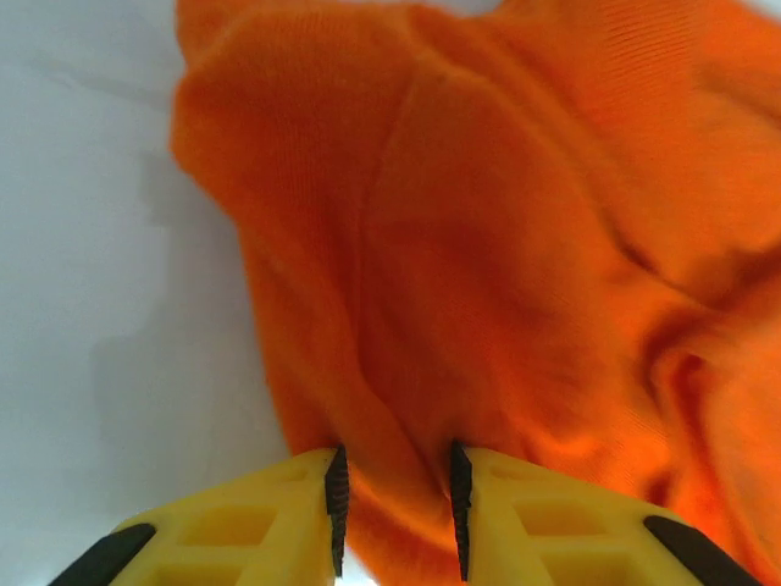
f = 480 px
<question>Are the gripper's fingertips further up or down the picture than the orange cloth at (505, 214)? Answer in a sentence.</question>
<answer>In the picture, the gripper's fingertips appear further down.</answer>
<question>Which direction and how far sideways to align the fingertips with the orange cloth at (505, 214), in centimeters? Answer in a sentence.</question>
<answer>The off-center distance of the orange cloth at (505, 214) from the gripper centerline is 1.9 centimeters to the right.</answer>
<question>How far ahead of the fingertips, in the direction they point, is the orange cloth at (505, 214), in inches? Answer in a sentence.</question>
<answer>Measured along the approach axis, the fingertips are short of the orange cloth at (505, 214) by 0.6 inches.</answer>
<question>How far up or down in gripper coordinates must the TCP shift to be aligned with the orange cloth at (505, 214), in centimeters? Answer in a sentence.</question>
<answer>The TCP, moving up or down in the gripper's frame to center on the orange cloth at (505, 214), needs to go 4.7 centimeters up.</answer>
